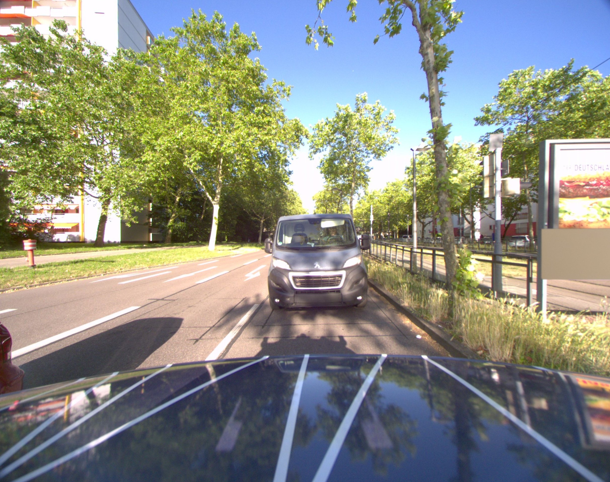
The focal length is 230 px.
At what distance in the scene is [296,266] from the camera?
14.1 ft

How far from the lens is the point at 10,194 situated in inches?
596

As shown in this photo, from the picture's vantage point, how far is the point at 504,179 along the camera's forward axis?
5.40 metres

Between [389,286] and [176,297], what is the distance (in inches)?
255

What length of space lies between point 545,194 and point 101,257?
2058cm

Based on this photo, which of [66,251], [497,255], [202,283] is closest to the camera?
[497,255]

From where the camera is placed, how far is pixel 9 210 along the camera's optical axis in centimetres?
1435

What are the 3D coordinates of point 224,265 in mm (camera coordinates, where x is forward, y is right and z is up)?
(14974, -5323, -1596)

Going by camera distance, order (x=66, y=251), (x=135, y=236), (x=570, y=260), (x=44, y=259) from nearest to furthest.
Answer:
(x=570, y=260)
(x=44, y=259)
(x=66, y=251)
(x=135, y=236)

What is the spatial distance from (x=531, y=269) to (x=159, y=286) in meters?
10.5

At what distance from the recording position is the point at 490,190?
18.5 ft

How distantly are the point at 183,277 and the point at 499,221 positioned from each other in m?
11.8

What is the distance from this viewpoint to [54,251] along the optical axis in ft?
54.0

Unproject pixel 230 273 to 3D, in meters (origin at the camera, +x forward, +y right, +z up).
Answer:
(11.33, -3.71, -1.63)

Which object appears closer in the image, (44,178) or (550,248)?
(550,248)

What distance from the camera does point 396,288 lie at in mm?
5980

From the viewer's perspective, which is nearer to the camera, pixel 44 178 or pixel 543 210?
pixel 543 210

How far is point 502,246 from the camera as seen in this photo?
5448 mm

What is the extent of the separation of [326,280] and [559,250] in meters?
3.35

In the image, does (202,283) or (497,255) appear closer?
(497,255)

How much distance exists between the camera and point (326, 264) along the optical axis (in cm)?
432

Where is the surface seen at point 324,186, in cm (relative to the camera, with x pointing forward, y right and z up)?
(2724, 220, 649)

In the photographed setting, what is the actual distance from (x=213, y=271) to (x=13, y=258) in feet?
38.7
